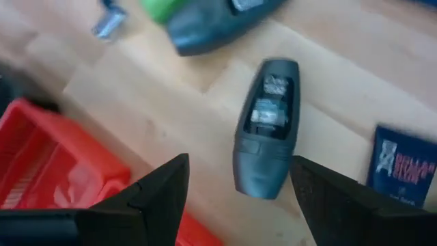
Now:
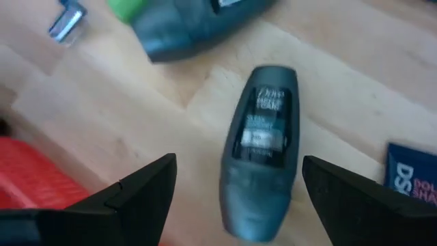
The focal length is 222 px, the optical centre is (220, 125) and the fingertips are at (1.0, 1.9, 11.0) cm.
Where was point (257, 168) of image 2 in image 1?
[263, 139]
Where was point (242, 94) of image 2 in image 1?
[253, 82]
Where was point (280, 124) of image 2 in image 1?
[284, 105]
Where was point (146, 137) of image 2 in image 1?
[172, 118]
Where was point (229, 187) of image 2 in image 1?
[240, 154]
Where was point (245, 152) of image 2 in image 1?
[254, 127]
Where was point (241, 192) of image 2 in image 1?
[250, 158]
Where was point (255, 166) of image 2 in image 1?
[261, 138]
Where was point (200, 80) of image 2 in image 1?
[219, 70]
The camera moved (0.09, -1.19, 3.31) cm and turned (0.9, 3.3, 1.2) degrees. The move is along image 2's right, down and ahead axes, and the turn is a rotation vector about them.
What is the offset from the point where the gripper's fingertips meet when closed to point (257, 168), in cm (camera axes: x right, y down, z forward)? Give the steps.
Same point in image 1: (263, 139)
Lens distortion: small
Without the rotation = (263, 139) rotated by (-0.9, -3.3, -1.2) degrees = (250, 142)
Shift in y = 142 − 168 = -26 px
Pixels from centre = 142 − 125 = 17 px
Depth = (focal length × move down − pixels from centre × move ahead) ÷ shift = (222 × (-1.19) − 17 × 3.31) ÷ (-26) = (-264.18 − 56.27) ÷ (-26) = -320.45 ÷ (-26) = 12.3 cm
Right of the camera = (x − centre x) × depth ÷ focal length = (257 − 220) × 12.3 ÷ 222 = 2.1 cm
Down from the camera = (y − centre y) × depth ÷ focal length = (168 − 125) × 12.3 ÷ 222 = 2.4 cm
From the fingertips = (right, down, depth) − fingertips = (2.1, 2.4, 12.3) − (1.0, 1.9, 11.0) = (1.1, 0.5, 1.3) cm
Would the fingertips close on that exact spot? maybe
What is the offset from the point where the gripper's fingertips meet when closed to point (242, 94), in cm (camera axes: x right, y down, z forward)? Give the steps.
Same point in image 1: (253, 82)
Lens distortion: small
Without the rotation = (253, 82) rotated by (-0.9, -3.3, -1.2) degrees = (239, 85)
Shift in y = 85 − 94 = -9 px, too small to triangulate
Depth ≈ 14.7 cm
Right of the camera = (x − centre x) × depth ÷ focal length = (242 − 220) × 14.7 ÷ 222 = 1.5 cm
Down from the camera = (y − centre y) × depth ÷ focal length = (94 − 125) × 14.7 ÷ 222 = -2.1 cm
From the fingertips = (right, down, depth) − fingertips = (1.5, -2.1, 14.7) − (1.0, 1.9, 11.0) = (0.5, -4.0, 3.7) cm
Would the fingertips close on that exact spot? no
